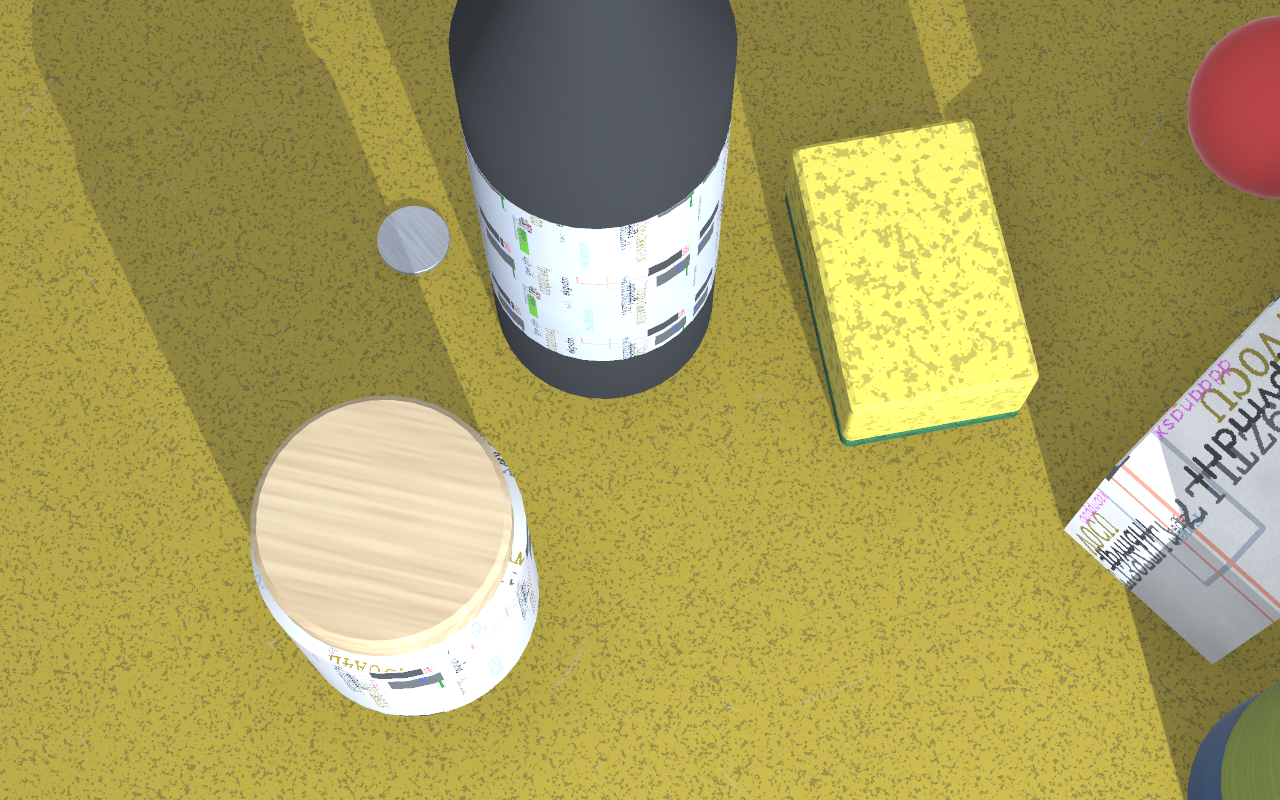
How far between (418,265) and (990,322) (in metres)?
0.199

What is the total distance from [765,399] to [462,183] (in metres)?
0.134

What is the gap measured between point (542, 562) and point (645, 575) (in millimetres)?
35

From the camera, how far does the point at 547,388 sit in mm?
696

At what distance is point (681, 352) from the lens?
2.237 feet

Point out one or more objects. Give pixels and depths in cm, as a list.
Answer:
- coin (413,240): 71.1 cm
- sponge (909,282): 66.6 cm

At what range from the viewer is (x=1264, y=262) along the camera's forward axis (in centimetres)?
71.1

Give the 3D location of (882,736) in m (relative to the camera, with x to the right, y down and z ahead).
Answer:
(0.079, 0.110, 0.659)

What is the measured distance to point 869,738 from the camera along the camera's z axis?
65.9 cm

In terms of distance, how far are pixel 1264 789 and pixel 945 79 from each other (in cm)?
28.6

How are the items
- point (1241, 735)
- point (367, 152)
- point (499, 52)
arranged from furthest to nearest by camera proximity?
point (367, 152), point (1241, 735), point (499, 52)

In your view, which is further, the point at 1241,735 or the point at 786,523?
the point at 786,523

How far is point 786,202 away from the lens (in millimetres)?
715

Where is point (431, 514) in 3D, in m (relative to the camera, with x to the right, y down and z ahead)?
(-0.059, 0.033, 0.573)

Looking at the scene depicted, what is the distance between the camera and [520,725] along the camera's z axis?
0.660 meters

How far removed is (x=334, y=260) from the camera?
2.332ft

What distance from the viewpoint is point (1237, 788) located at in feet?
1.961

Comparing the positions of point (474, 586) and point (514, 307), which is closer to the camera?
point (474, 586)
